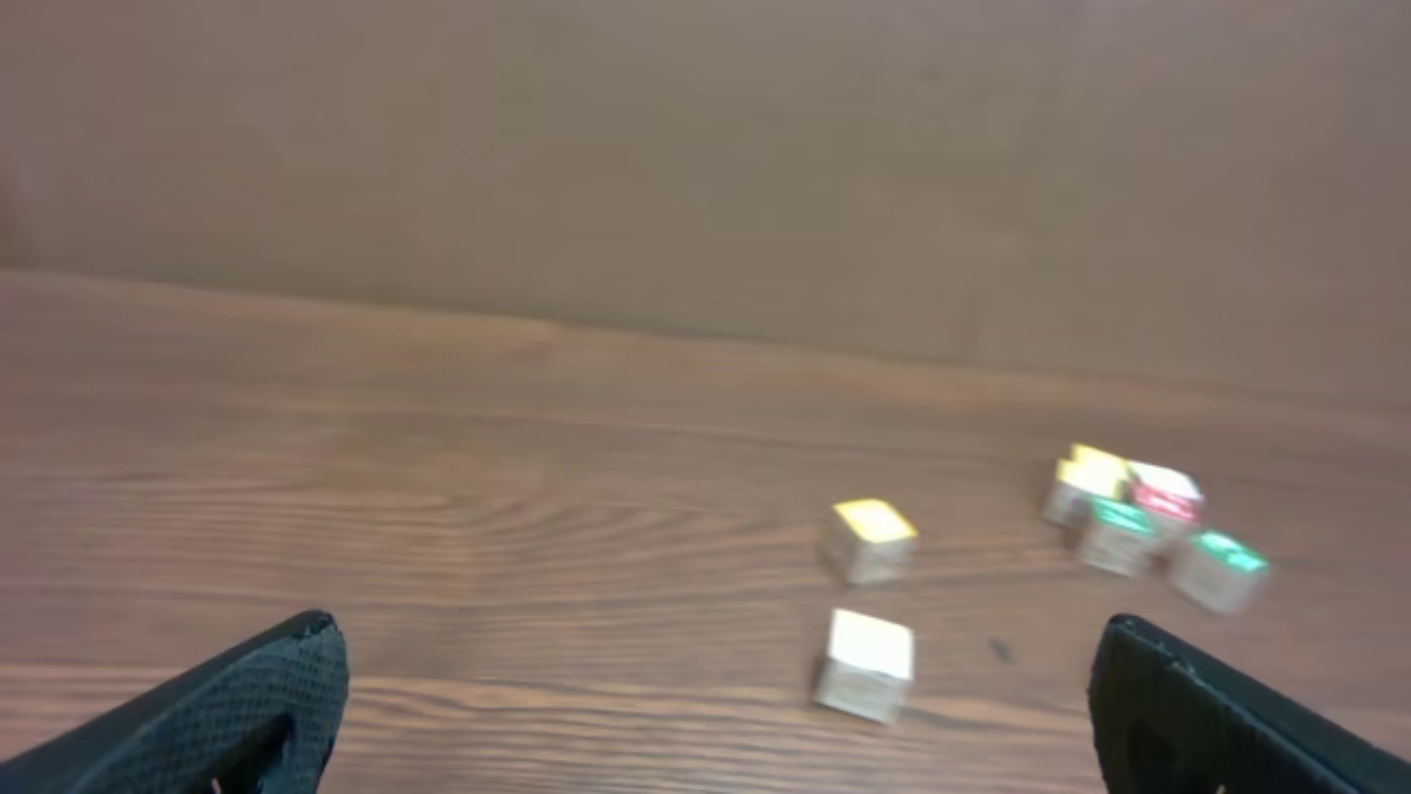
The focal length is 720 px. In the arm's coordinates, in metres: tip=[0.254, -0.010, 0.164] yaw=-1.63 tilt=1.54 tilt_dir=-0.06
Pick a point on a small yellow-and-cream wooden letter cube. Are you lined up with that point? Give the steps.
Small yellow-and-cream wooden letter cube: at (865, 682)
Where the gripper would land if it went straight down: below the picture
Gap right in the picture ≈ 0.089 m
Gap up in the picture ≈ 0.137 m
Picture right, in the arm's axes = (cos(yaw), sin(yaw)) = (cos(-1.63), sin(-1.63)) = (-0.059, -0.998)
Picture up, in the arm's axes = (-sin(yaw), cos(yaw)) = (0.998, -0.059)
Move = gap right · picture right + gap up · picture up = 0.089 · (-0.059, -0.998) + 0.137 · (0.998, -0.059) = (0.131, -0.097) m
Target = tip + move = (0.254, -0.010) + (0.131, -0.097) = (0.385, -0.107) m
Length of the move = √(0.131² + (-0.097)²) = 0.163 m
Lined up (within 0.02 m)? 0.163 ≥ 0.02, so no
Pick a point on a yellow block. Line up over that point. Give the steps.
Yellow block: at (874, 519)
Where the gripper would land if it went straight down: below the picture
Gap right in the picture ≈ 0.109 m
Gap up in the picture ≈ 0.235 m
Picture right, in the arm's axes = (cos(yaw), sin(yaw)) = (cos(-1.63), sin(-1.63)) = (-0.059, -0.998)
Picture up, in the arm's axes = (-sin(yaw), cos(yaw)) = (0.998, -0.059)
Move = gap right · picture right + gap up · picture up = 0.109 · (-0.059, -0.998) + 0.235 · (0.998, -0.059) = (0.228, -0.123) m
Target = tip + move = (0.254, -0.010) + (0.228, -0.123) = (0.482, -0.133) m
Length of the move = √(0.228² + (-0.123)²) = 0.259 m
Lined up before moving (within 0.02 m)? 0.259 ≥ 0.02, so no
